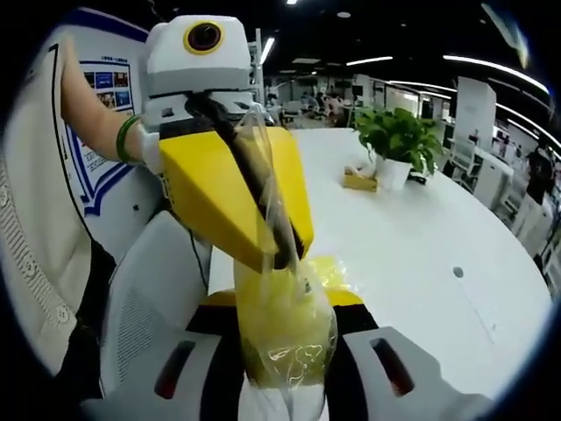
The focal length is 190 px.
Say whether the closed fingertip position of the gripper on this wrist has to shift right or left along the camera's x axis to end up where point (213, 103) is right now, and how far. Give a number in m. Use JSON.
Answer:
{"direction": "left", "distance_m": 0.055}

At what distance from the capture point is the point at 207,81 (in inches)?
3.91

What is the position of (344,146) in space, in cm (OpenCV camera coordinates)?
(41.5, -40.4, 113.8)

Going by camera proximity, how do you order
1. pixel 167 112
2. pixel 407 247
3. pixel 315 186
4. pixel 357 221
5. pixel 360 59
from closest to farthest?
pixel 167 112
pixel 407 247
pixel 357 221
pixel 315 186
pixel 360 59

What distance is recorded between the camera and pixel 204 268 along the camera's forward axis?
0.389 m

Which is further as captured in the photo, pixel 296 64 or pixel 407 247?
pixel 296 64

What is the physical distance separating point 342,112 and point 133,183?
5249 millimetres

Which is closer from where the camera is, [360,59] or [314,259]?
[314,259]

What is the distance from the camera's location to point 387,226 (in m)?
0.475

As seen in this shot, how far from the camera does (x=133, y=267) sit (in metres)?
0.229

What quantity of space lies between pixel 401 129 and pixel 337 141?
2.611 ft

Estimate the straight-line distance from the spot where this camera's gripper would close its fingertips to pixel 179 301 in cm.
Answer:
28.2

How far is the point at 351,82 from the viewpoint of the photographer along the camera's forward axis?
170.89 inches

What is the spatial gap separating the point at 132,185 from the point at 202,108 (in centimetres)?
214.1

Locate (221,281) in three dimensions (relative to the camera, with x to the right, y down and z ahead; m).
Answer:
(-0.132, 0.163, 0.367)

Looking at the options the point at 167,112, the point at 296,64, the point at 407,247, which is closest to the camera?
the point at 167,112

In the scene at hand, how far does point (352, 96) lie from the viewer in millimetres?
4551

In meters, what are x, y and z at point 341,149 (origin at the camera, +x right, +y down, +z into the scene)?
(0.378, -0.367, 1.090)

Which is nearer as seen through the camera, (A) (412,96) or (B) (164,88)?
(B) (164,88)

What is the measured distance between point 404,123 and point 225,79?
24.18 inches

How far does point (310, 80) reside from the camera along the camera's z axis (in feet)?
15.123

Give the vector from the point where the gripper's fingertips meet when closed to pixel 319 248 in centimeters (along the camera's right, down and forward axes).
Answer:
(8.1, 4.4, 30.8)

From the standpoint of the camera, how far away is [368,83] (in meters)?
4.205

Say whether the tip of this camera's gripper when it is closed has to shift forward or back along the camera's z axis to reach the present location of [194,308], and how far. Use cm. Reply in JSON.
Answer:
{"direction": "forward", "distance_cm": 17.1}

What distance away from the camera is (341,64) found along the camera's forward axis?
4.085m

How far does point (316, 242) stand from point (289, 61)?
5.862 metres

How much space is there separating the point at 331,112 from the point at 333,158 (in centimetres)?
474.3
